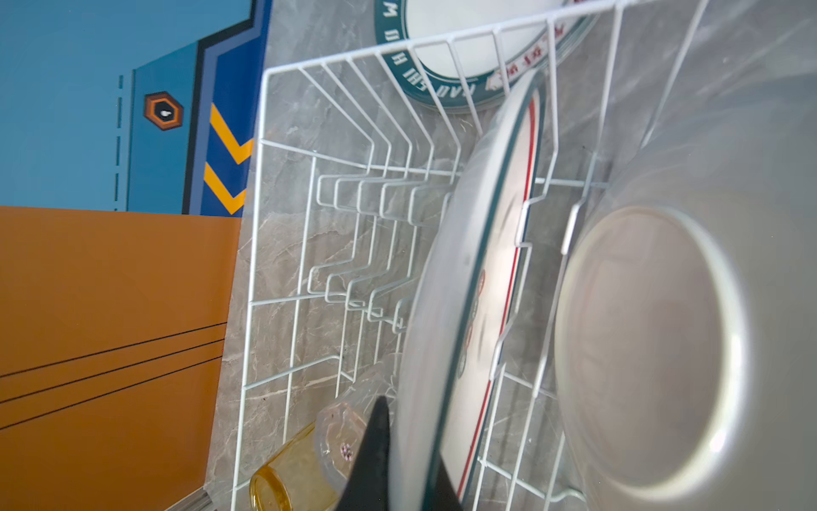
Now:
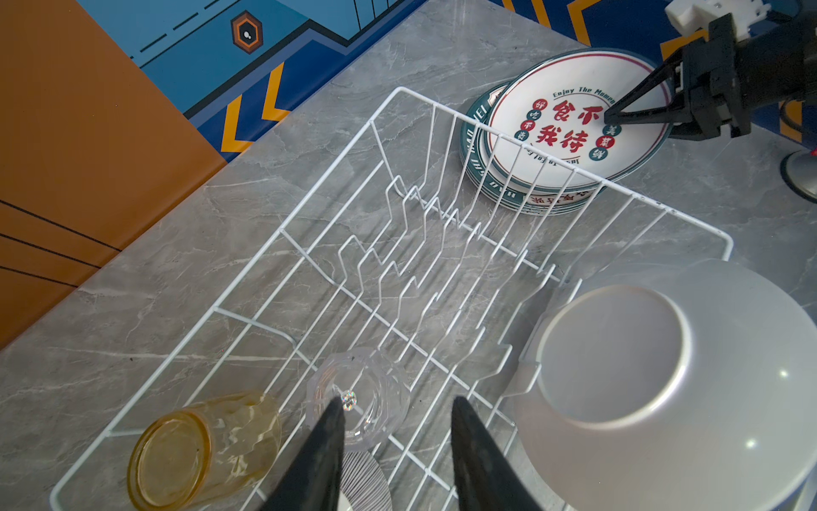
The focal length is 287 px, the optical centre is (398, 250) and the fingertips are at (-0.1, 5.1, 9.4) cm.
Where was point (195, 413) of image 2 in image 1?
[272, 469]
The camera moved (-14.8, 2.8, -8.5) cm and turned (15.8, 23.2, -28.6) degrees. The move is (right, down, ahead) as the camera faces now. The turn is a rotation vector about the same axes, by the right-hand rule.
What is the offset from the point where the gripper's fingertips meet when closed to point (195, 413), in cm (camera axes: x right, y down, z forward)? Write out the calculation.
Same point in image 1: (272, 469)
Lens distortion: small
With the camera's turn undone = (272, 469) rotated by (-15.8, -23.2, 28.6) degrees = (-257, 592)
Disparity in x = -257 - 195 = -452 px
Pixels from centre = -257 - 398 = -655 px
Depth = (focal length * move right - pixels from centre * move ahead) / disparity = (287 * (-14.8) - (-655) * (-8.5)) / (-452) = (-4247.6 - 5567.5) / (-452) = -9815.1 / (-452) = 21.7 cm
Right of the camera: about -15.4 cm
Down from the camera: about 11.5 cm
Offset = (right, down, depth) - fingertips = (-15.4, 11.5, 21.7) - (-0.1, 5.1, 9.4) = (-15.3, 6.4, 12.3) cm
Between the fingers? no
